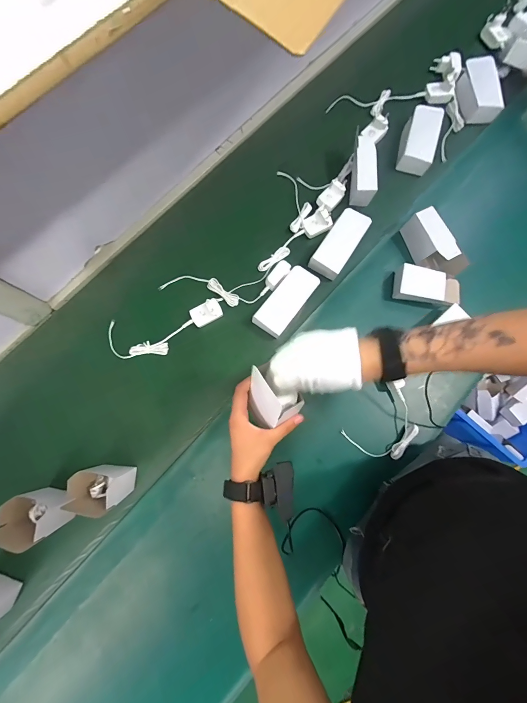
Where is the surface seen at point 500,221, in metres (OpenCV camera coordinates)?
(0.741, -0.407, 0.967)

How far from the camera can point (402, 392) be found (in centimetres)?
60.6

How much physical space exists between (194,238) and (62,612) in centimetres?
81.3

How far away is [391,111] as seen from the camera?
73.4cm

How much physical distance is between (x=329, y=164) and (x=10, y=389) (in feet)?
3.366

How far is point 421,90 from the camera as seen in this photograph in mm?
760

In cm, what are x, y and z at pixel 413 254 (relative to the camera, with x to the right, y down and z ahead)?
(33.5, -21.6, 69.1)

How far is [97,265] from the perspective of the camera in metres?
0.674

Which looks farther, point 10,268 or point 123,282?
point 123,282

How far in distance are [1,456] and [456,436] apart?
4.385 ft

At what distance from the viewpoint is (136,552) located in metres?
0.585

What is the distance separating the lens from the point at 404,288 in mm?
625

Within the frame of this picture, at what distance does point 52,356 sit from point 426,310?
2.606 ft

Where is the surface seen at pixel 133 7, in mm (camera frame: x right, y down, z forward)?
(-99, -262, 235)

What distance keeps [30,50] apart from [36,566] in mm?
765

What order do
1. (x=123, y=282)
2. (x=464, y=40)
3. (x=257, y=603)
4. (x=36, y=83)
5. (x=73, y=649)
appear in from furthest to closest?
(x=464, y=40) → (x=123, y=282) → (x=73, y=649) → (x=257, y=603) → (x=36, y=83)

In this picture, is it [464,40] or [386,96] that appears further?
[464,40]

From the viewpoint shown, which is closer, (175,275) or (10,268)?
(10,268)

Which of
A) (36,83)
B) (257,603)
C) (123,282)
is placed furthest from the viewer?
(123,282)

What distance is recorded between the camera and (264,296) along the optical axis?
645mm

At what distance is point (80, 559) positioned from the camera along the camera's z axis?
1.873 feet

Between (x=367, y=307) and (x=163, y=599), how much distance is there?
70.8 centimetres

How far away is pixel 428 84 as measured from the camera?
29.92 inches
